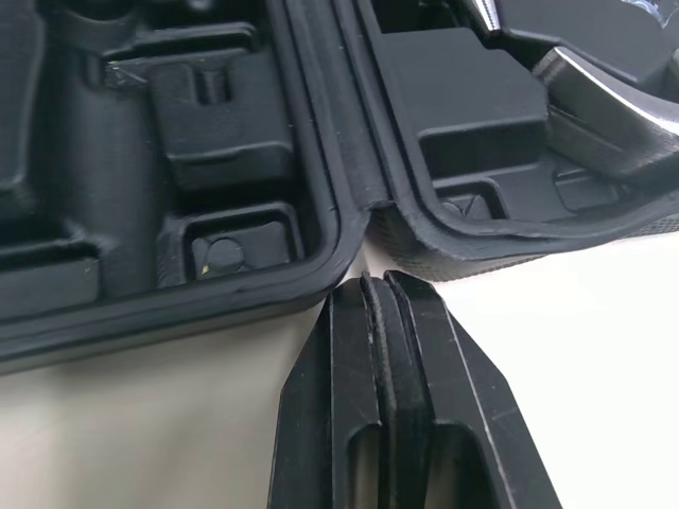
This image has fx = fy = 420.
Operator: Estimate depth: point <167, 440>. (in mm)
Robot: 91 millimeters
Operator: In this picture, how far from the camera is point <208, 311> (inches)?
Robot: 2.9 inches
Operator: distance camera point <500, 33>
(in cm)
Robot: 11.6 centimeters
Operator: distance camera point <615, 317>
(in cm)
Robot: 11.6 centimeters
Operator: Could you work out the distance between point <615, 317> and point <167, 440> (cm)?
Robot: 12.1 centimeters
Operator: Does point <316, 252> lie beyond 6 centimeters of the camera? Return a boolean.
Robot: true
